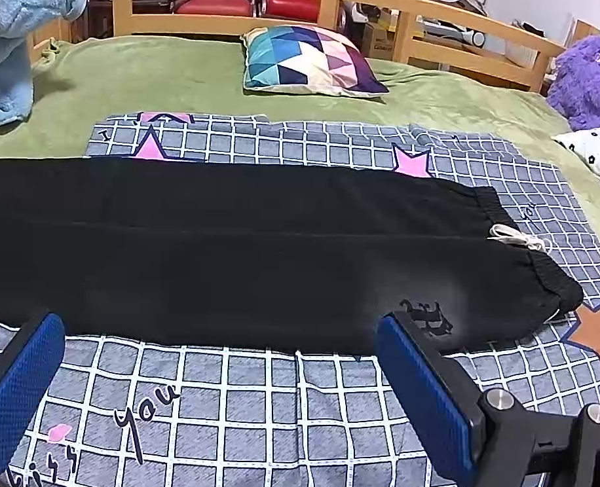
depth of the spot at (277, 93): 92 cm
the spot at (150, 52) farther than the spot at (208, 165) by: 38 cm
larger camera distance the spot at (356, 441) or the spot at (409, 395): the spot at (356, 441)
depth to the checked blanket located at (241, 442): 33 cm
